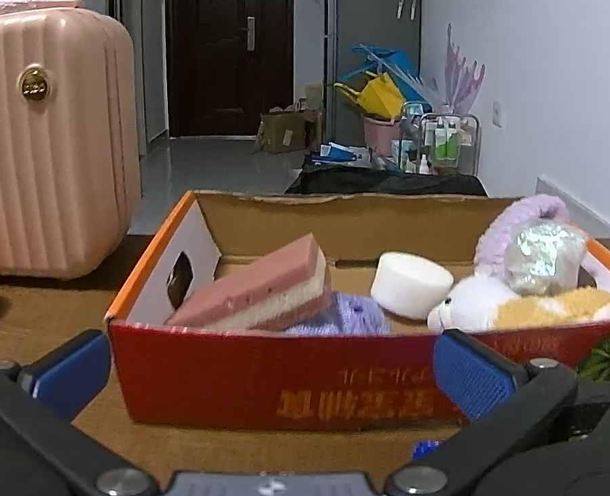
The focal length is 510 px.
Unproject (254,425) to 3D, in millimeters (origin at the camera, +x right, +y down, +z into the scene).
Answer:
(-27, 99, 271)

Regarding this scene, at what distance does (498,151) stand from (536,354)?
1644 mm

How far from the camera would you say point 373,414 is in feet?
0.878

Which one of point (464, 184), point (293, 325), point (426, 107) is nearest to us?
point (293, 325)

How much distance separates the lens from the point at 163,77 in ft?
14.560

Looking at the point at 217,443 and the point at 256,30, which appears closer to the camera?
the point at 217,443

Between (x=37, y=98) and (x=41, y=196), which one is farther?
(x=41, y=196)

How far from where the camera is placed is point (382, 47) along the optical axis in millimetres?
2770

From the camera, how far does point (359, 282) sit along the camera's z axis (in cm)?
45.0

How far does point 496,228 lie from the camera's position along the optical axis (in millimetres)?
394

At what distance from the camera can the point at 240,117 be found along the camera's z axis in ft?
15.306

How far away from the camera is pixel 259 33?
435.8 cm

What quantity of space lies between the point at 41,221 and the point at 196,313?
0.184m

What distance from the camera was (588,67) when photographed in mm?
1097

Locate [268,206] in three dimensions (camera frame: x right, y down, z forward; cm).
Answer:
(-3.3, -3.7, 45.7)

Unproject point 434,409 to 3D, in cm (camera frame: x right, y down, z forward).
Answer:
(7.2, 9.0, 26.7)

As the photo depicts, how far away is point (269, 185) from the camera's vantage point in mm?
3326

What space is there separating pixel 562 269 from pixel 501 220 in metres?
0.092

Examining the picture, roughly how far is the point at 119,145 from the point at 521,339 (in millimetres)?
357

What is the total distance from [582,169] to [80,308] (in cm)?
123.3

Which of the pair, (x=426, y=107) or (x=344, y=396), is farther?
(x=426, y=107)

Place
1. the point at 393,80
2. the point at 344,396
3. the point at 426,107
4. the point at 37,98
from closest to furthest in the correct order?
1. the point at 344,396
2. the point at 37,98
3. the point at 426,107
4. the point at 393,80

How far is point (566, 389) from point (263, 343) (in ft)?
0.569
